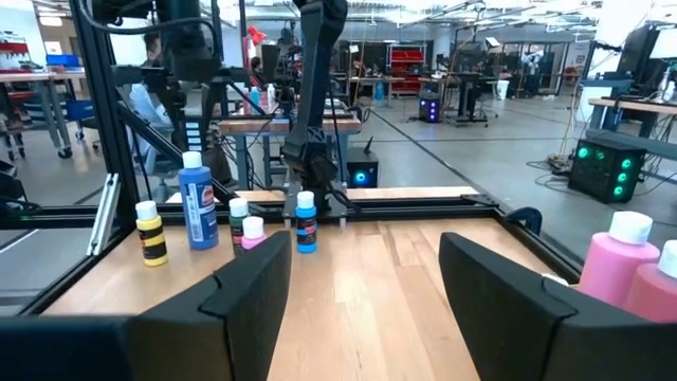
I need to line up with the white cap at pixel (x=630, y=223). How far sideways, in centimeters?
To line the gripper up with the white cap at pixel (x=630, y=223), it needs to move 25.3 cm to the right.

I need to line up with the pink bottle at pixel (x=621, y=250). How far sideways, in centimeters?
To line the gripper up with the pink bottle at pixel (x=621, y=250), it needs to move 24.5 cm to the right.

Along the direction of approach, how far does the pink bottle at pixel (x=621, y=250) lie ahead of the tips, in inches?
The pink bottle at pixel (x=621, y=250) lies ahead of the gripper tips, along the gripper axis, by 6.8 in.

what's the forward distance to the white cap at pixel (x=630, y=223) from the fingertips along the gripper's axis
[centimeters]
Along where the gripper points, the separation between its tips and the white cap at pixel (x=630, y=223) is 18.0 cm.

